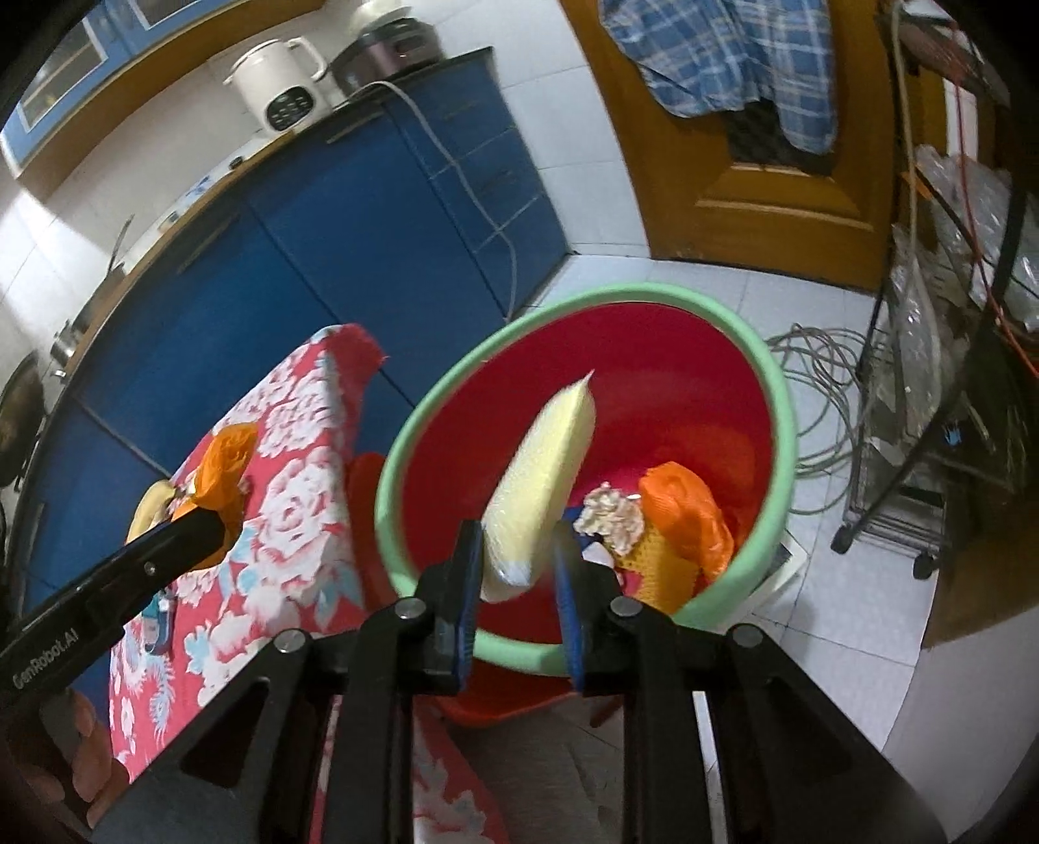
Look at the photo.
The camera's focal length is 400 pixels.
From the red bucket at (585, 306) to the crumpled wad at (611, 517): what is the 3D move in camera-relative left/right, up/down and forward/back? 4.0 centimetres to the right; 17.4 centimetres down; 9.0 centimetres forward
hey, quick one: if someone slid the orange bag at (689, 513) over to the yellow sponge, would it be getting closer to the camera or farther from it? closer
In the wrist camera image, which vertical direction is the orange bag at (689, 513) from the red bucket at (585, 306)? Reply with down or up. down
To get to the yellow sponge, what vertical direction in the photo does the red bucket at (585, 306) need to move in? down
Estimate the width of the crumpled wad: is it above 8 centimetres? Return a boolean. false
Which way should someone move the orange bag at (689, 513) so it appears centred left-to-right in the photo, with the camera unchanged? left
